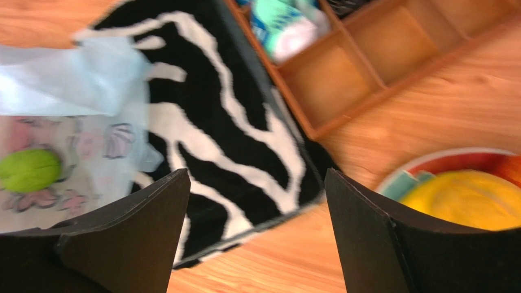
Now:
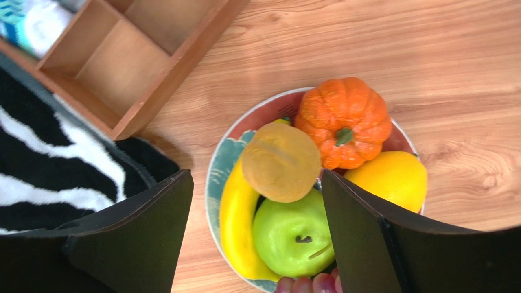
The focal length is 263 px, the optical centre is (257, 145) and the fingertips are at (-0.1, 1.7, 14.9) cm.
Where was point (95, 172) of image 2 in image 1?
[275, 159]
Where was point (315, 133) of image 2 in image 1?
out of view
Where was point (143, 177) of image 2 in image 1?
[317, 178]
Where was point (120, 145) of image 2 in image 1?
[307, 145]
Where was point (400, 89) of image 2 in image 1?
out of view
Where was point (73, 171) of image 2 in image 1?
[255, 151]
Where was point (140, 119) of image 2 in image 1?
[332, 129]
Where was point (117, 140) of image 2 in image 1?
[311, 140]
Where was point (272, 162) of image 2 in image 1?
[487, 206]
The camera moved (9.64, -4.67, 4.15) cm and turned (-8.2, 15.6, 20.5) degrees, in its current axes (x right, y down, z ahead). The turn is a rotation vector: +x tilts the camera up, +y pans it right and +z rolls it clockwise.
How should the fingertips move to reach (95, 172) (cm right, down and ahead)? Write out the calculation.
Same point in image 1: (275, 159)
Lens distortion: small
Without the rotation = (275, 159) rotated by (8.2, -15.6, -20.5) degrees = (201, 127)
Parallax in x = 201 − 95 = 106 px
Pixels from centre = 201 − 257 = -56 px
Depth = (focal length × move right − pixels from centre × move ahead) / parallax = (263 × 9.64 − (-56) × 4.15) / 106 = (2535.32 − (-232.4)) / 106 = 2767.72 / 106 = 26.1 cm
Right of the camera = (x − centre x) × depth / focal length = (95 − 257) × 26.1 / 263 = -16.1 cm
Down from the camera = (y − centre y) × depth / focal length = (172 − 145) × 26.1 / 263 = 2.7 cm
From the fingertips = (right, down, depth) − fingertips = (-16.1, 2.7, 26.1) − (-0.1, 1.7, 14.9) = (-16.0, 1.0, 11.2) cm
Between the fingers? no
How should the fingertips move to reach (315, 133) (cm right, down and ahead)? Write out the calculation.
Same point in image 1: out of view, so can't triangulate
Estimated depth ≈ 21.1 cm
Right of the camera = (x − centre x) × depth / focal length = (315 − 257) × 21.1 / 263 = 4.7 cm
Down from the camera = (y − centre y) × depth / focal length = (133 − 145) × 21.1 / 263 = -1.0 cm
From the fingertips = (right, down, depth) − fingertips = (4.7, -1.0, 21.1) − (-0.1, 1.7, 14.9) = (4.8, -2.7, 6.2) cm
Between the fingers? no
